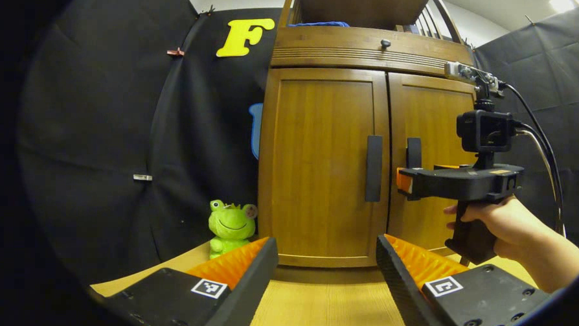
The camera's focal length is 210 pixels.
Find the depth of point (225, 4). I need it in mm. Tell me briefly.
Looks like 1042 millimeters.
What's the camera's distance to point (293, 11), in mm? Tell me briefly.
Depth: 595 millimeters.
depth from camera for point (219, 36)
I need it in mm. Tell me briefly.
About 923 millimeters.
From the camera, how far is point (477, 29), in mm? Tell me briefly.
827 millimeters or so.
So how far away from us is point (215, 75) in this picture, in mm? Tell me briefly.
916 millimeters from the camera.
Where along the depth axis is point (348, 148), counting from the camera, in mm? Tell me briefly.
Somewhere near 422 millimeters.
